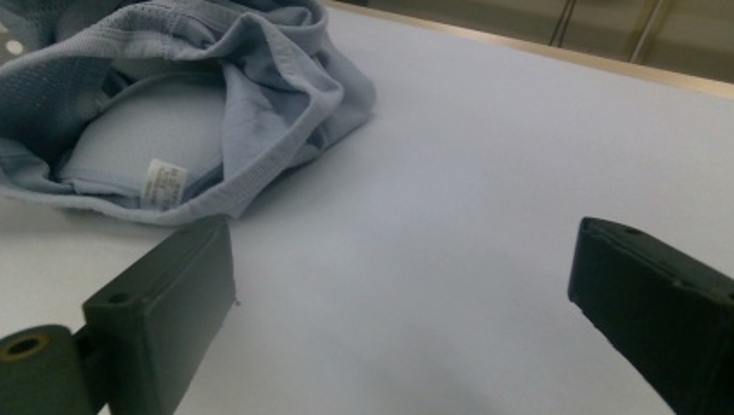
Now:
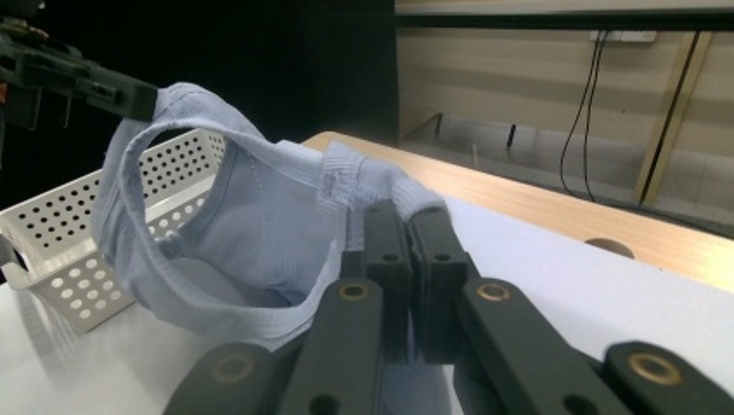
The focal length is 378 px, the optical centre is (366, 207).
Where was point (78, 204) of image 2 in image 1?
out of view
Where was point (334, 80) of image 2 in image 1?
out of view
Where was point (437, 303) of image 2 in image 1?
on the gripper
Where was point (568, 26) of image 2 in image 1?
out of view
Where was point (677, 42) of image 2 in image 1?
out of view
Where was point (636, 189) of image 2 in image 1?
hidden
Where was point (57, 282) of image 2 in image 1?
out of view
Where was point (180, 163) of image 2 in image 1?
out of view
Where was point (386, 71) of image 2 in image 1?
out of view
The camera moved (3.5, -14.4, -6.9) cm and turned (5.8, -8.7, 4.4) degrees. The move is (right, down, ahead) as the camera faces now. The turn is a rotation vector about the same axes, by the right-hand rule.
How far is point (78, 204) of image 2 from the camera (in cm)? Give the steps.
In image 1: out of view, so can't triangulate
Depth ≈ 51.4 cm
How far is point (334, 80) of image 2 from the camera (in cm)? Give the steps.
In image 1: out of view, so can't triangulate
Depth ≈ 137.1 cm
